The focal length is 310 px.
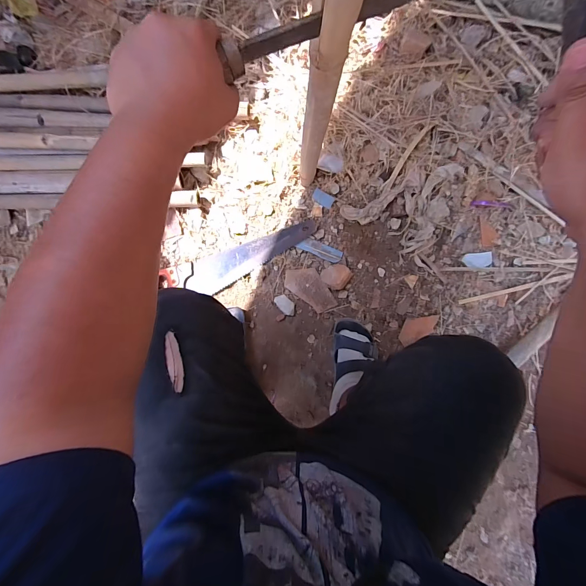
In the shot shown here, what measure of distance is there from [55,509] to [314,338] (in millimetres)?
704

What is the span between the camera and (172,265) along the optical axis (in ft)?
2.735

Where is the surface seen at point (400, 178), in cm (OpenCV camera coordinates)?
(30.3, -32.3, 87.7)

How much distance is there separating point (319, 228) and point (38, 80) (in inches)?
37.98

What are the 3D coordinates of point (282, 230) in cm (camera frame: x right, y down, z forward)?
(-2.8, -17.5, 85.9)

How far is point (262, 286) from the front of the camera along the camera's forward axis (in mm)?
859

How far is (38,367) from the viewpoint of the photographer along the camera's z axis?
186mm

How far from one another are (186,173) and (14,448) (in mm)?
809

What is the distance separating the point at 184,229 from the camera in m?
0.855

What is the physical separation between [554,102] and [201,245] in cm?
77.6

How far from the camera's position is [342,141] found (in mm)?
887

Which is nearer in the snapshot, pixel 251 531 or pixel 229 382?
pixel 251 531

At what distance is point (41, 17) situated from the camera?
3.242 ft

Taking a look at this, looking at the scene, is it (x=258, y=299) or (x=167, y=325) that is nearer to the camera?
(x=167, y=325)

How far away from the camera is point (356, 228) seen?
89.9 centimetres

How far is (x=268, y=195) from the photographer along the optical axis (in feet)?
2.866

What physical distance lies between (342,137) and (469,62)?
0.461 metres

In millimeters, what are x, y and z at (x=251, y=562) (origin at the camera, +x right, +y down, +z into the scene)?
(-32, 202, 236)

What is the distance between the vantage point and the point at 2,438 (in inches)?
6.97

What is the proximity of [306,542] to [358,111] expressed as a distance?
0.968 metres

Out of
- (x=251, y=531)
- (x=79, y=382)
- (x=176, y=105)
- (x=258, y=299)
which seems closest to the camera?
(x=79, y=382)

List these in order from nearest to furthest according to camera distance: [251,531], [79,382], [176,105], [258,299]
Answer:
[79,382]
[176,105]
[251,531]
[258,299]

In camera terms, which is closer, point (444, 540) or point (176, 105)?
point (176, 105)
